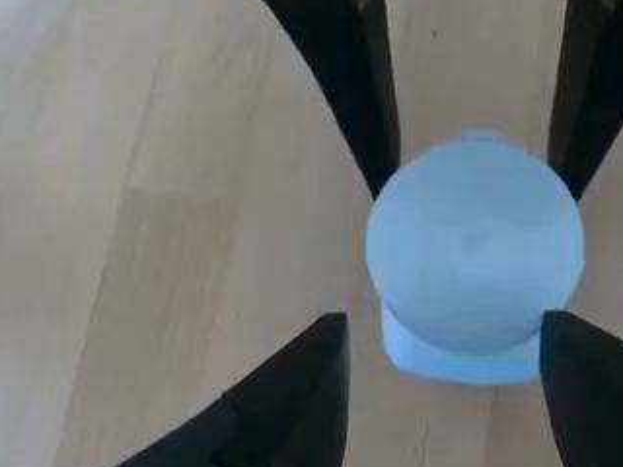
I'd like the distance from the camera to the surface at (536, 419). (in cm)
Seen from the camera, the surface at (536, 419) lies at a depth of 17.4 cm.
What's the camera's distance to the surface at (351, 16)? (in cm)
Seen from the camera, the surface at (351, 16) lies at a depth of 11.3 cm.
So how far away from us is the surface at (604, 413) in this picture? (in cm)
The surface at (604, 413) sits 8.2 cm from the camera.
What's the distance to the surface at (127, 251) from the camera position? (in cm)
The surface at (127, 251) is at a depth of 23.4 cm.
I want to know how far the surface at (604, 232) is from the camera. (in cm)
In camera coordinates, the surface at (604, 232) has a depth of 17.9 cm.
